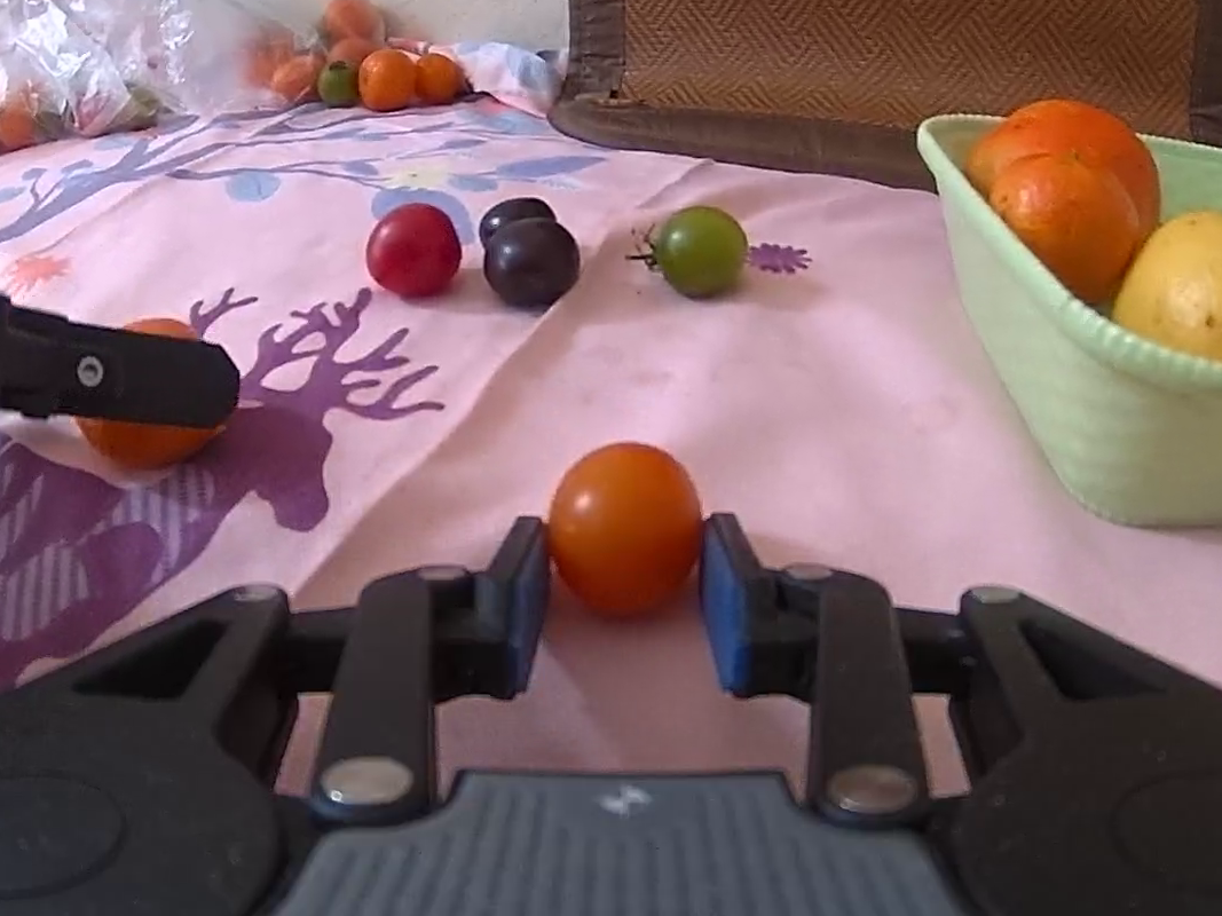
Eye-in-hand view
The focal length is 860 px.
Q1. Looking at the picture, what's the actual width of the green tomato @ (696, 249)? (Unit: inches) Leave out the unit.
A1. 1.1

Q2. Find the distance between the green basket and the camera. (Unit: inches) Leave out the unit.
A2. 5.9

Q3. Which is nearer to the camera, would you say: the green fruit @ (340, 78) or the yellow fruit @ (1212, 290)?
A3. yellow fruit

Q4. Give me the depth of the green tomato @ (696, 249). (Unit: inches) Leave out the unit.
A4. 10.3

